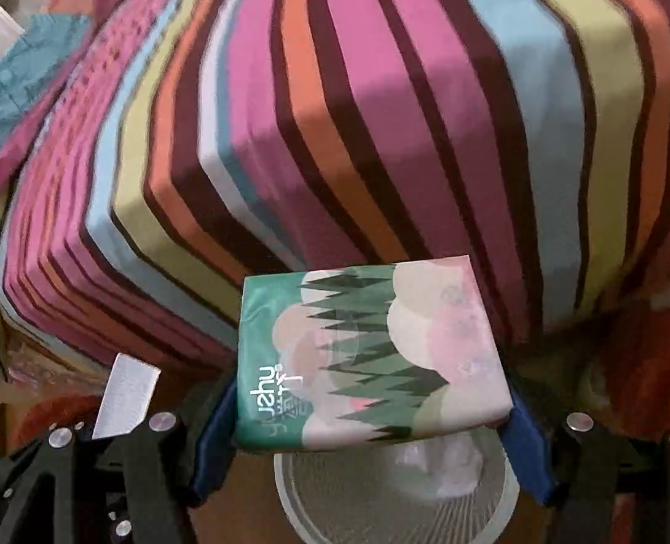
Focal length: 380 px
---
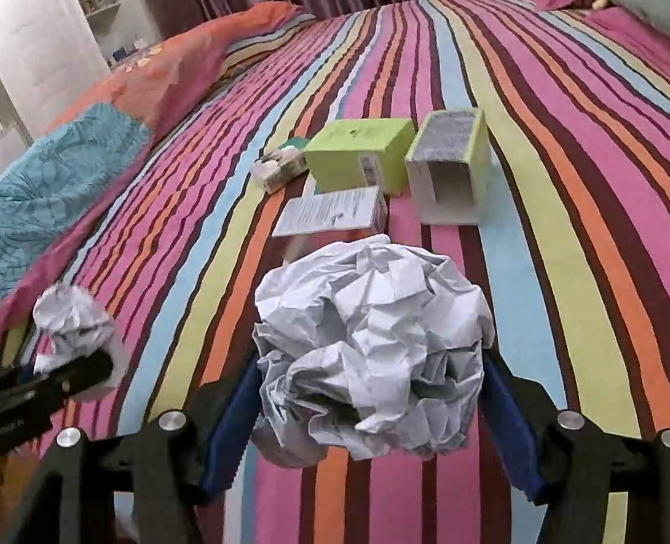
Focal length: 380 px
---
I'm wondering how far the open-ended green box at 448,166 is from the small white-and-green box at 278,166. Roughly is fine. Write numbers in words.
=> Twenty centimetres
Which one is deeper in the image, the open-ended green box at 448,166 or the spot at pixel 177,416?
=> The open-ended green box at 448,166
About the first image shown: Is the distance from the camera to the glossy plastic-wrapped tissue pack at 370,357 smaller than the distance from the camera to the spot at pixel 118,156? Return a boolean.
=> True
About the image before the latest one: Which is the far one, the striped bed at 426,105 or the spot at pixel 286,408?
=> The striped bed at 426,105
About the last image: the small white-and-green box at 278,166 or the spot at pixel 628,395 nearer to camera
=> The spot at pixel 628,395
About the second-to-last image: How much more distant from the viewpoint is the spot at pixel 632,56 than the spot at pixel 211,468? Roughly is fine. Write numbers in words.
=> Three centimetres
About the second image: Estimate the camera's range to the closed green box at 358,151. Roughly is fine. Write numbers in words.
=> Twenty-nine centimetres
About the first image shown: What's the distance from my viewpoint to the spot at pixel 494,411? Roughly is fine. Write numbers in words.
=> Eight centimetres
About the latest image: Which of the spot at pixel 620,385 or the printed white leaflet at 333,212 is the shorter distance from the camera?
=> The spot at pixel 620,385
